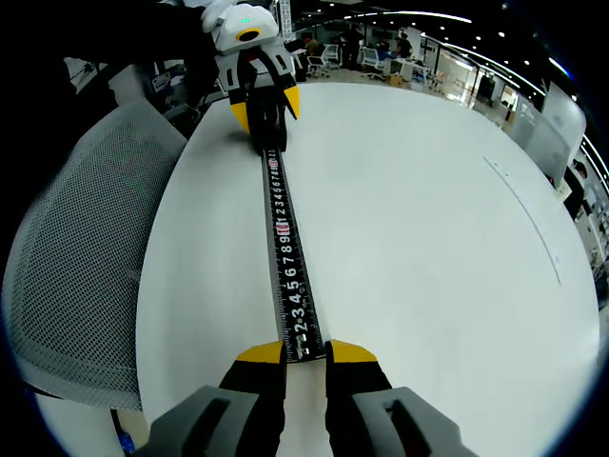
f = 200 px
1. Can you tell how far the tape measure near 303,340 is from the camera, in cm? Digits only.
11.5
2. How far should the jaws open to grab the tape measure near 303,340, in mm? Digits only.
26
